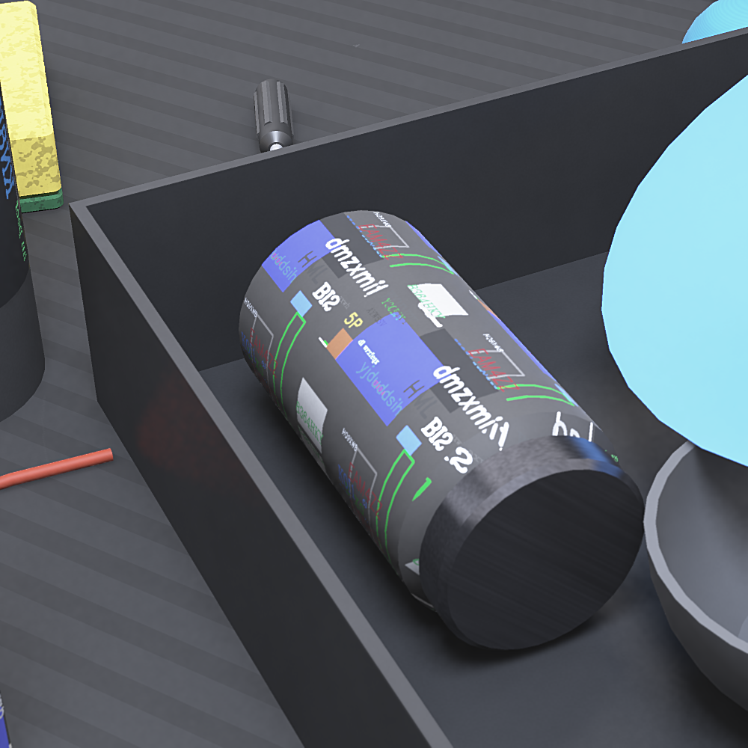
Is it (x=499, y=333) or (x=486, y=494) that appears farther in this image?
(x=499, y=333)

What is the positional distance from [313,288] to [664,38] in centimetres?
31.4

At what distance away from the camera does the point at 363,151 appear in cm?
65.9

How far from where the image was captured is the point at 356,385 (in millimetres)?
572

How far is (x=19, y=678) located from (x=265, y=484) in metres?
0.105

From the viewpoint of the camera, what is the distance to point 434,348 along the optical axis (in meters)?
0.567

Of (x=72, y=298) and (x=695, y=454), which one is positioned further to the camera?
(x=72, y=298)

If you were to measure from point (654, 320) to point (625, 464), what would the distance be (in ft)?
0.165

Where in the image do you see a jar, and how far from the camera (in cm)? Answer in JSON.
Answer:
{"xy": [441, 431], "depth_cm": 54.4}

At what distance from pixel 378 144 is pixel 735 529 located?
0.574 feet

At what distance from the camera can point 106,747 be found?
1.797 feet

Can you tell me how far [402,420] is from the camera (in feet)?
1.818

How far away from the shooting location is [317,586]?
0.489 m

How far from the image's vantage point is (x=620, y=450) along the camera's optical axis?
0.636 meters

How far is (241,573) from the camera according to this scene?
55.6cm

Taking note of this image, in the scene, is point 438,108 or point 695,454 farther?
point 438,108

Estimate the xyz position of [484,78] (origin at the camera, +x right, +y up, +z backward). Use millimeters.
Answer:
(45, 119, -838)

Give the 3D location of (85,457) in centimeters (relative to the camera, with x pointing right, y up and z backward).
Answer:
(-8.9, -2.6, -64.2)
